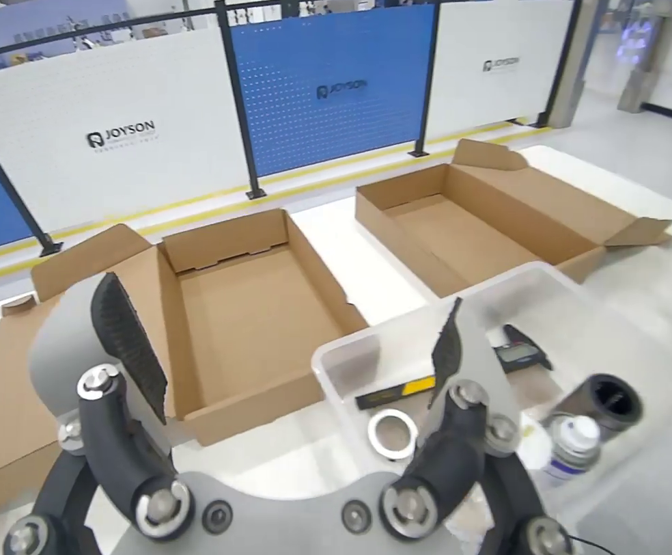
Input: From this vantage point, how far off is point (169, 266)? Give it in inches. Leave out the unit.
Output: 19.7
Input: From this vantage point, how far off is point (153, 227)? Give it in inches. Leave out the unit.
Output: 84.8
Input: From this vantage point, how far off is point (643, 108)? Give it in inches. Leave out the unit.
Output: 153.4
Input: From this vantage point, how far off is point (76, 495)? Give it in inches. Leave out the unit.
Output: 2.7
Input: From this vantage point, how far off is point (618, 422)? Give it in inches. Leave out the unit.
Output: 11.2
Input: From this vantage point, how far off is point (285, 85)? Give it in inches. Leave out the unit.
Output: 84.6
